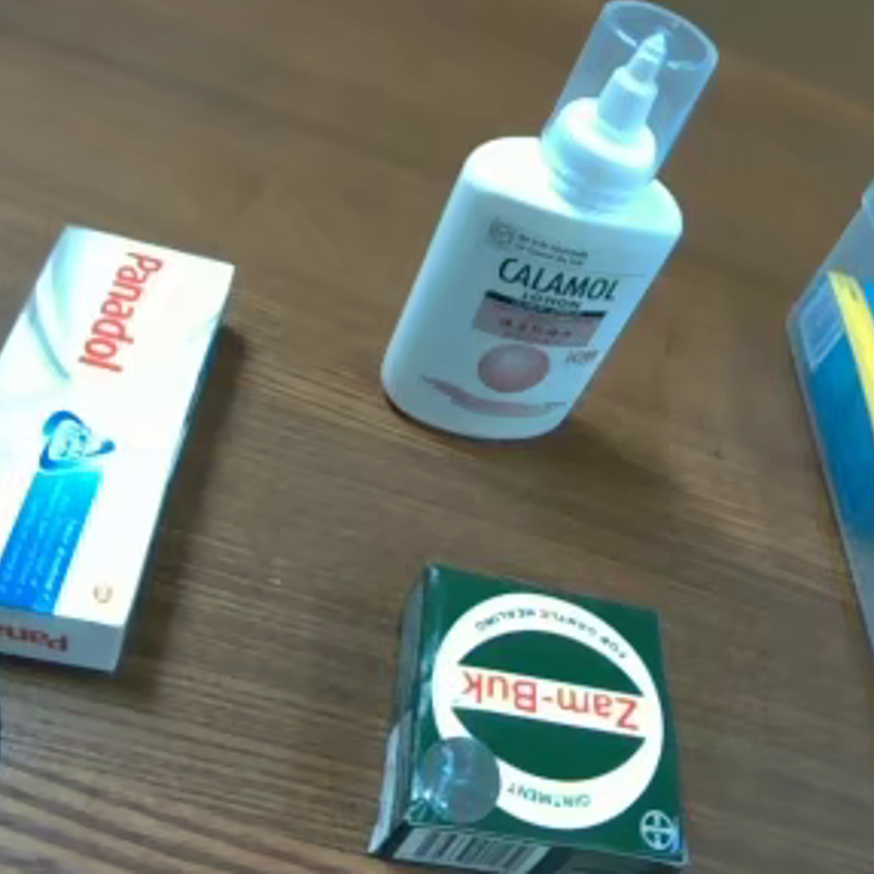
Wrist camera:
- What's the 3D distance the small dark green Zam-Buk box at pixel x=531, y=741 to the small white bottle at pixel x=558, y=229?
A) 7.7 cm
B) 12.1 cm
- B
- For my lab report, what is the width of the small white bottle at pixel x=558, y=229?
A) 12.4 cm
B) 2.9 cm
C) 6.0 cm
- C
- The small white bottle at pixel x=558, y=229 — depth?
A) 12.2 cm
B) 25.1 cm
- B
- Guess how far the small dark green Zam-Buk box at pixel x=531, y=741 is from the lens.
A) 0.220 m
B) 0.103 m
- A
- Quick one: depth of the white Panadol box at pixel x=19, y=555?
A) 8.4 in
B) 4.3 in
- A
